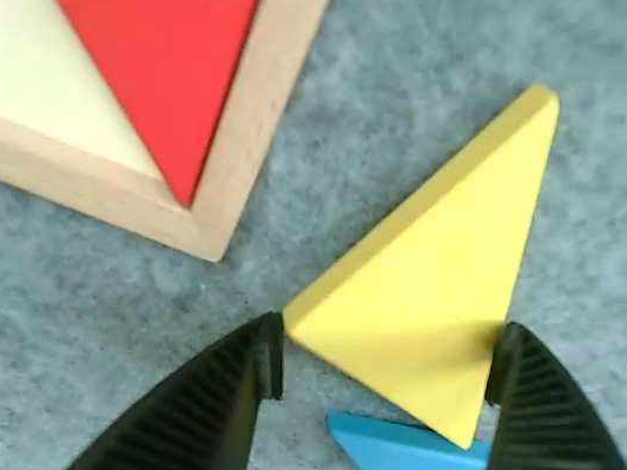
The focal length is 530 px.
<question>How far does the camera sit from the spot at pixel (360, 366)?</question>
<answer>about 12 cm</answer>
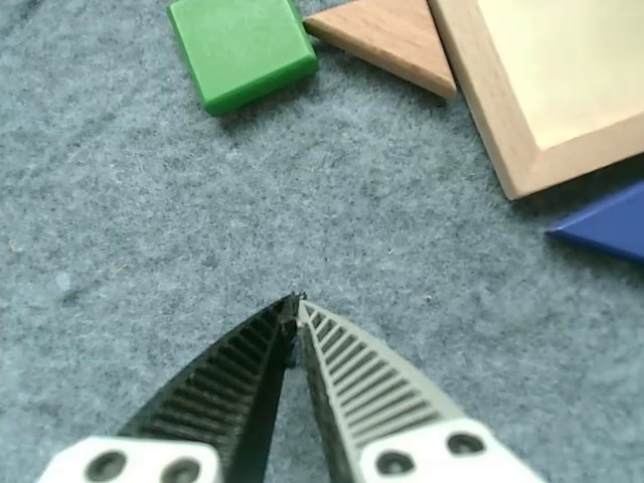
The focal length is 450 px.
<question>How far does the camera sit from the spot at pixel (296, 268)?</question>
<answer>about 14 cm</answer>
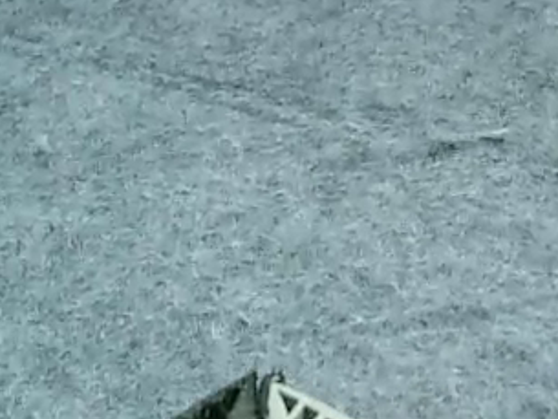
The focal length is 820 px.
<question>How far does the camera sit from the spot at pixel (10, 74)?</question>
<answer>about 26 cm</answer>
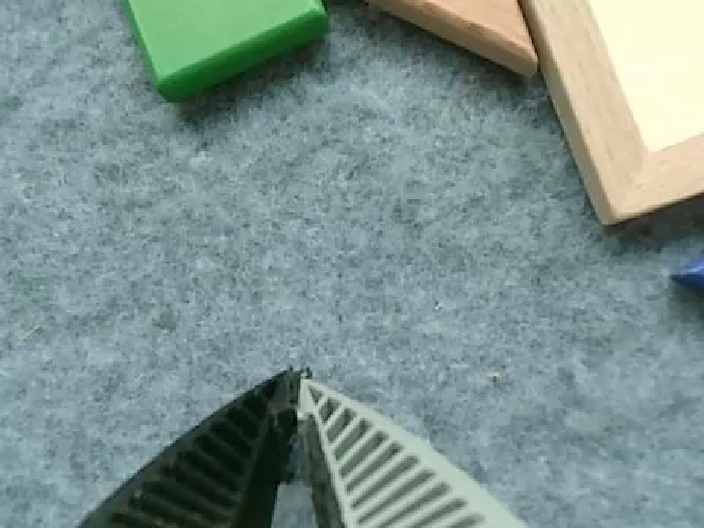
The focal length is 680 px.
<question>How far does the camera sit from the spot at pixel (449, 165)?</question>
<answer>about 14 cm</answer>
